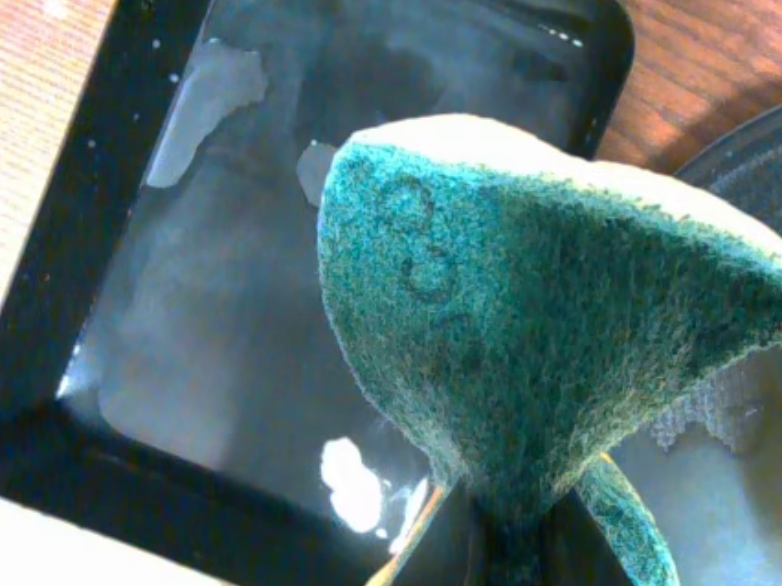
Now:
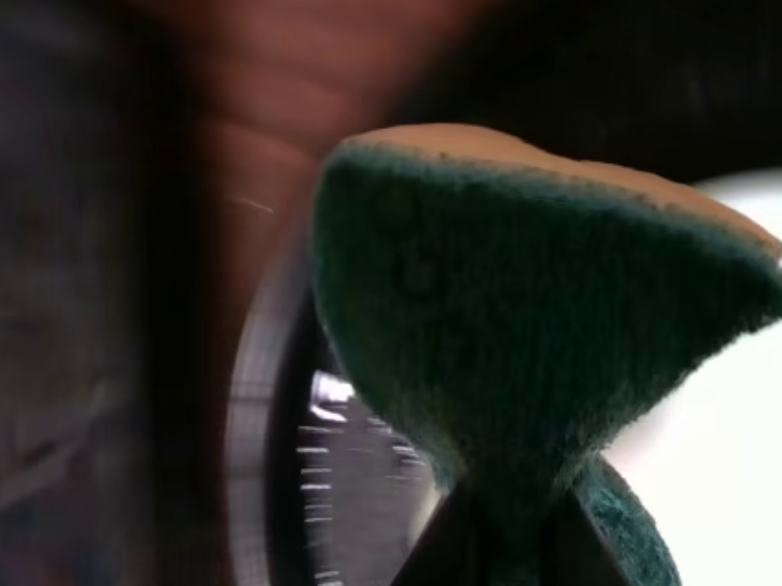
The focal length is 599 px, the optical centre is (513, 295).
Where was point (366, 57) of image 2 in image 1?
[699, 123]
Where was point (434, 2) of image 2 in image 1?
[744, 110]
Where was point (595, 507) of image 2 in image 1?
on the gripper
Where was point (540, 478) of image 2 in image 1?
on the gripper
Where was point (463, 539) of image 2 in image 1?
on the gripper
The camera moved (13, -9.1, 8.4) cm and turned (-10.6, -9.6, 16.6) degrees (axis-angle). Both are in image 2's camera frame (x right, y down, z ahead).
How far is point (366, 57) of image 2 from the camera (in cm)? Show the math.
In image 1: (699, 123)
Lens distortion: small
With the camera's turn undone = (699, 123) rotated by (10.6, 9.6, -16.6) degrees = (752, -91)
Shift in x = 752 - 366 = 386 px
Pixels from centre = 752 - 513 = 239 px
Depth = (focal length · move right - pixels from centre · move ahead) / shift = (599 · 13 - 239 · 8.4) / 386 = (7787 - 2007.6) / 386 = 5779.4 / 386 = 15.0 cm
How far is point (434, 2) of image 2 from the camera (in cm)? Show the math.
In image 1: (744, 110)
Lens distortion: small
With the camera's turn undone = (744, 110) rotated by (10.6, 9.6, -16.6) degrees = (802, -128)
Shift in x = 802 - 434 = 368 px
Pixels from centre = 802 - 513 = 289 px
Depth = (focal length · move right - pixels from centre · move ahead) / shift = (599 · 13 - 289 · 8.4) / 368 = (7787 - 2427.6) / 368 = 5359.4 / 368 = 14.6 cm
